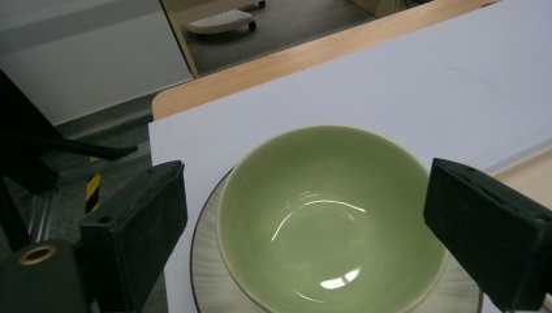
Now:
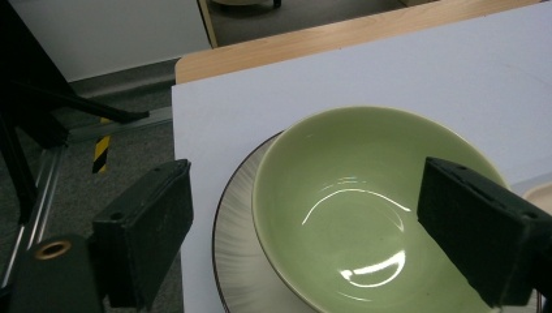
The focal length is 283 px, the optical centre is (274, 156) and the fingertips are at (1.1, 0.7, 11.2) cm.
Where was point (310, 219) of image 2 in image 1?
[280, 233]
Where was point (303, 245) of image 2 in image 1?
[275, 259]
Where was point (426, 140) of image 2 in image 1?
[375, 152]
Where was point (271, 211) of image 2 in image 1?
[239, 231]
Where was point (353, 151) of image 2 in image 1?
[313, 167]
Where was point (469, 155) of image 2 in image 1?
[411, 163]
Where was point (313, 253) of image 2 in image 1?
[284, 265]
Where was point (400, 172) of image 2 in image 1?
[358, 182]
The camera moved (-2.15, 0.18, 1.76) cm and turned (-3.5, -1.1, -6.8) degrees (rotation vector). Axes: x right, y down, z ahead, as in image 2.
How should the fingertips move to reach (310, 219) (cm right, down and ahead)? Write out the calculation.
Same point in image 1: (280, 233)
Lens distortion: small
With the camera's turn undone = (280, 233) rotated by (3.5, 1.1, 6.8) degrees = (277, 215)
Parallax in x = 277 − 310 = -33 px
Pixels from centre = 277 − 274 = 3 px
Depth = (focal length × move right − pixels from centre × move ahead) / parallax = (283 × (-2.15) − 3 × 1.76) / (-33) = (-608.45 − 5.28) / (-33) = -613.73 / (-33) = 18.6 cm
Right of the camera = (x − centre x) × depth / focal length = (310 − 274) × 18.6 / 283 = 2.4 cm
Down from the camera = (y − centre y) × depth / focal length = (219 − 156) × 18.6 / 283 = 4.1 cm
From the fingertips = (right, down, depth) − fingertips = (2.4, 4.1, 18.6) − (1.1, 0.7, 11.2) = (1.3, 3.4, 7.4) cm
Is that point where the fingertips would close? no
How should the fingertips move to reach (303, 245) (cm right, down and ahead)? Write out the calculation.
Same point in image 1: (275, 259)
Lens distortion: small
With the camera's turn undone = (275, 259) rotated by (3.5, 1.1, 6.8) degrees = (269, 240)
Parallax in x = 269 − 303 = -34 px
Pixels from centre = 269 − 274 = -5 px
Depth = (focal length × move right − pixels from centre × move ahead) / parallax = (283 × (-2.15) − (-5) × 1.76) / (-34) = (-608.45 − (-8.8)) / (-34) = -599.65 / (-34) = 17.6 cm
Right of the camera = (x − centre x) × depth / focal length = (303 − 274) × 17.6 / 283 = 1.8 cm
Down from the camera = (y − centre y) × depth / focal length = (245 − 156) × 17.6 / 283 = 5.5 cm
From the fingertips = (right, down, depth) − fingertips = (1.8, 5.5, 17.6) − (1.1, 0.7, 11.2) = (0.7, 4.8, 6.4) cm
Is that point where the fingertips would close? no
